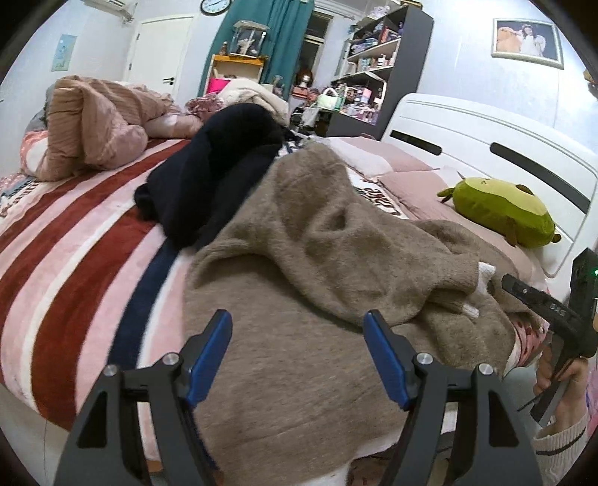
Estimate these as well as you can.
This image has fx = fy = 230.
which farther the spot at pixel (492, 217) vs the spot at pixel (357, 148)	The spot at pixel (357, 148)
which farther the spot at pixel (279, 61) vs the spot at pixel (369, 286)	The spot at pixel (279, 61)
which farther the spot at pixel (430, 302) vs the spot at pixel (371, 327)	The spot at pixel (430, 302)
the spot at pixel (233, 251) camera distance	24 centimeters
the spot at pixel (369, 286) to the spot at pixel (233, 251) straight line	15 centimeters
